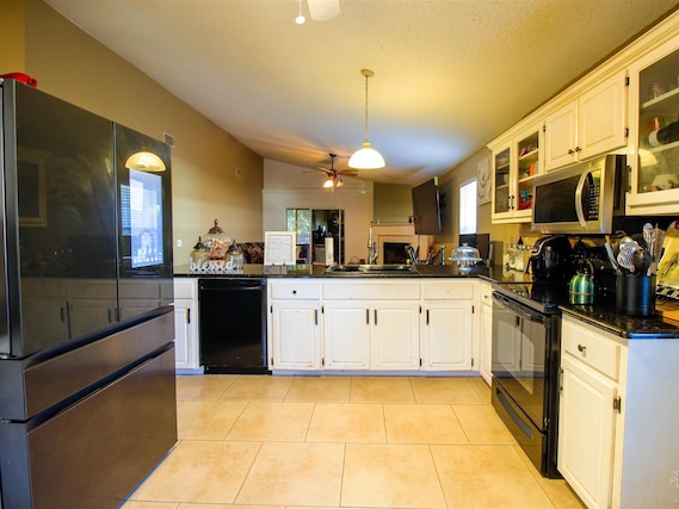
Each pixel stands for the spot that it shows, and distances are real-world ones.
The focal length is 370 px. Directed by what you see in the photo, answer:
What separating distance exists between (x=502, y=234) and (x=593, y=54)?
1.95 meters

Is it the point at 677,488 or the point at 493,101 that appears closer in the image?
the point at 677,488

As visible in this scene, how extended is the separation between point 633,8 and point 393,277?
2083 mm

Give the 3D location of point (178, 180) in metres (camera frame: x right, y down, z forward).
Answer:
(-1.96, -0.90, 4.56)

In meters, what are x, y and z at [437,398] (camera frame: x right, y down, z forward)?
(0.73, 1.07, 2.67)

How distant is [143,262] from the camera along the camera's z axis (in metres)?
1.79

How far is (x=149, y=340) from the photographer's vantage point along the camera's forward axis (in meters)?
1.88

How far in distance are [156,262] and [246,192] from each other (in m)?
5.63

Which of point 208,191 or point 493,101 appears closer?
point 493,101

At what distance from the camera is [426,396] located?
8.91 ft

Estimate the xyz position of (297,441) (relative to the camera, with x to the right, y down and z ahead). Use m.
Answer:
(-0.24, 1.10, 2.16)

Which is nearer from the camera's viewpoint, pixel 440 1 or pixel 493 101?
pixel 440 1

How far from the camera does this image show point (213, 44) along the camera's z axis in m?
2.86

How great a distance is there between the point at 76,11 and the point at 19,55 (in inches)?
20.7

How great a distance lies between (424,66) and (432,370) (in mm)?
2313

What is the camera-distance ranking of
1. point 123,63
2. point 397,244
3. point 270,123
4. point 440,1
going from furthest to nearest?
point 397,244
point 270,123
point 123,63
point 440,1

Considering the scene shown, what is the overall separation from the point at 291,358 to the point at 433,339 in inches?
46.7

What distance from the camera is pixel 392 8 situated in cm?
191

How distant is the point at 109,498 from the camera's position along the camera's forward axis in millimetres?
1590

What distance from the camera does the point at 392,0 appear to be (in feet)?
6.07

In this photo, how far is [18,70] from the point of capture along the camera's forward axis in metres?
2.49

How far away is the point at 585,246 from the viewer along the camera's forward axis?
239 centimetres

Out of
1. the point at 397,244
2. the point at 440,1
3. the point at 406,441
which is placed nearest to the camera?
the point at 440,1
